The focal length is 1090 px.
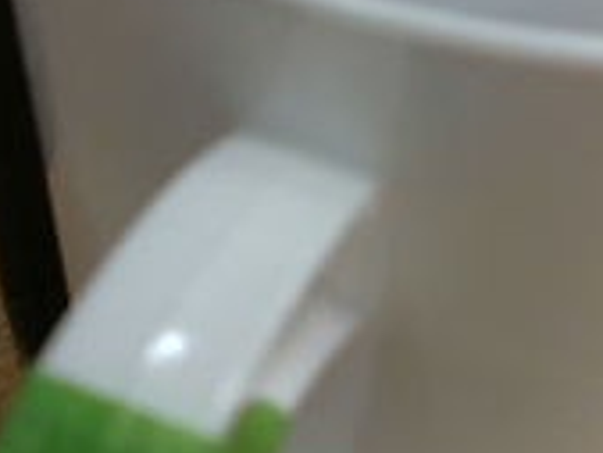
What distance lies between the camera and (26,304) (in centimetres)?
19.8

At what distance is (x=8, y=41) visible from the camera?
0.538 feet

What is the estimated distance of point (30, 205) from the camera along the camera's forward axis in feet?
0.612

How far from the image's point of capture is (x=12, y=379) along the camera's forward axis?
0.224 m

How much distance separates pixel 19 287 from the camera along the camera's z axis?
0.198 metres

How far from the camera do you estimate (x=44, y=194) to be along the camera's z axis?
0.185m

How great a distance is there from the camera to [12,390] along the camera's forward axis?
22.2 cm
